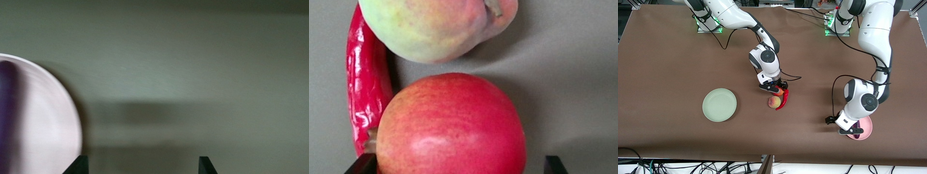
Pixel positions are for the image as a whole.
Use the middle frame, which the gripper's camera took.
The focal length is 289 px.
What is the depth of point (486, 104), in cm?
13.0
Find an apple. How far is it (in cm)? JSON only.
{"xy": [451, 146], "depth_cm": 11.9}
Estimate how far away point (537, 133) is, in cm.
18.2
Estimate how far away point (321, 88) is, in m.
0.208
